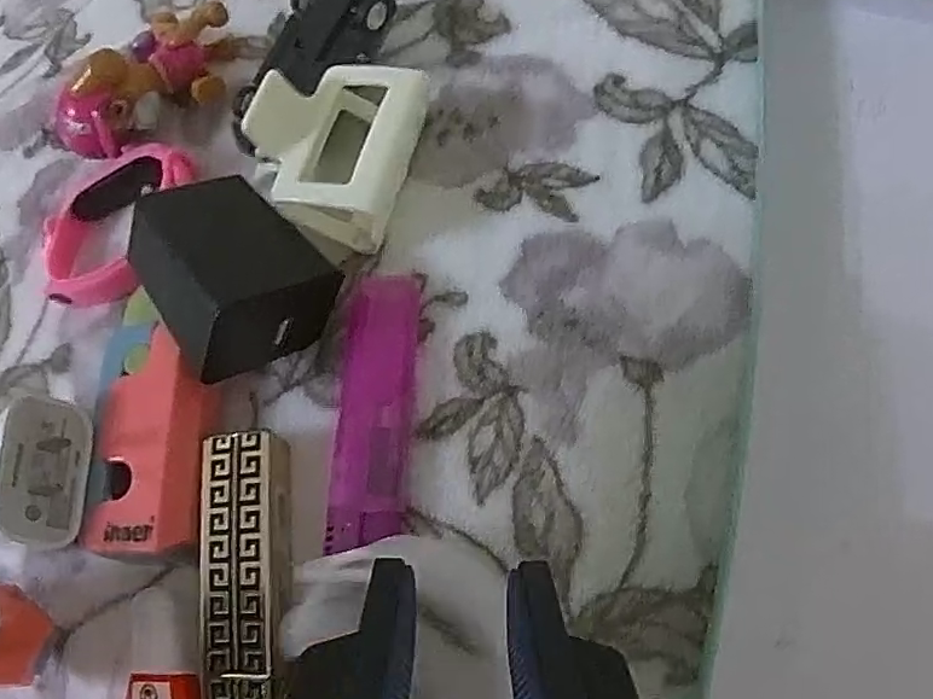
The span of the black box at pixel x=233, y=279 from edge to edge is 4 centimetres.
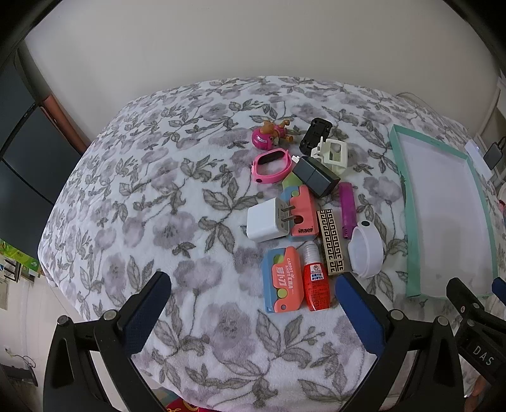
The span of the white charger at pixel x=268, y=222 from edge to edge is 5 centimetres.
